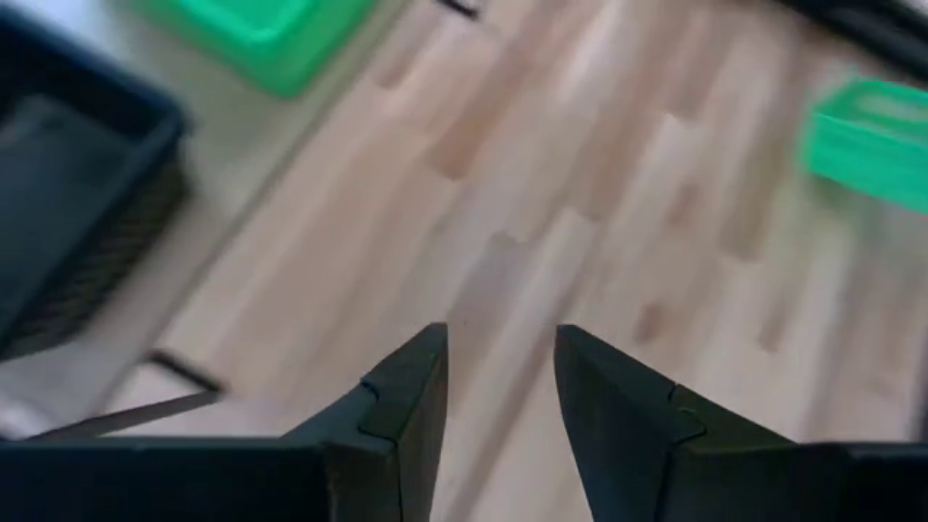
- how far do the fingers have to go forward to get to the green basket at x=276, y=36
a) 6.6 centimeters b) 9.5 centimeters
- b) 9.5 centimeters
- How far should the end effector advance along its axis to be level with the black basket at x=92, y=129?
a) 6.0 centimeters b) 12.3 centimeters c) 1.4 centimeters d) 2.9 centimeters
- b) 12.3 centimeters
- From the jaws, how far left or right is the black basket at x=92, y=129?
a) right: 18.2 centimeters b) left: 18.2 centimeters
- b) left: 18.2 centimeters
